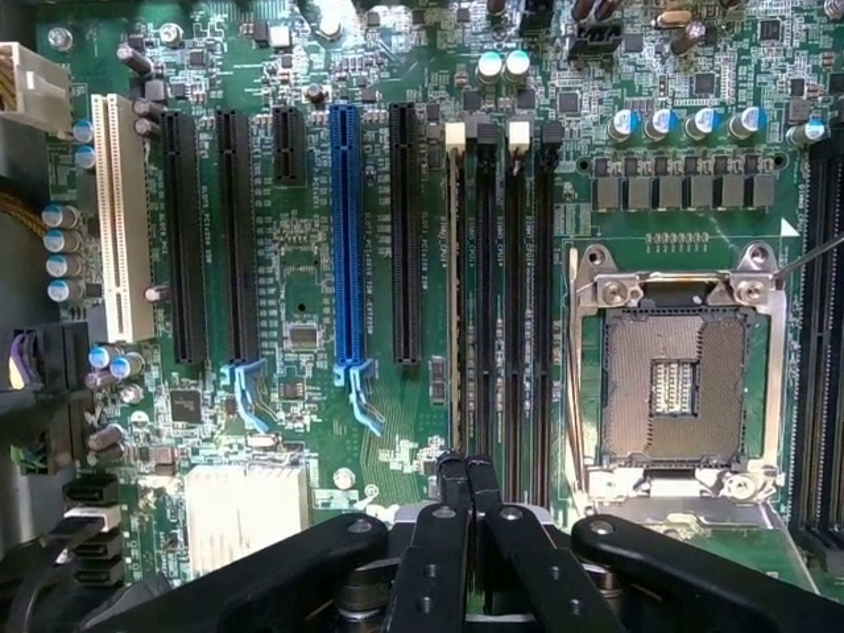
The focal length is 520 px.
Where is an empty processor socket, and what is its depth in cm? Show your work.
Position in the image: (674, 387)
Edge pixels: (672, 466), (676, 311)
Span in pixels = √((676 - 672)² + (466 - 311)²) = 155 px
Physical span ≈ 5.7 cm
Depth = focal length × physical span / span in pixels = 520 × 5.7 / 155 = 19.1 cm
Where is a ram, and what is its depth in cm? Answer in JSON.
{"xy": [455, 290], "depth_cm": 18.4}
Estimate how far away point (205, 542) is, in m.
0.195
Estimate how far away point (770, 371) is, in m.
0.183
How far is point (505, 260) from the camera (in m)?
0.184
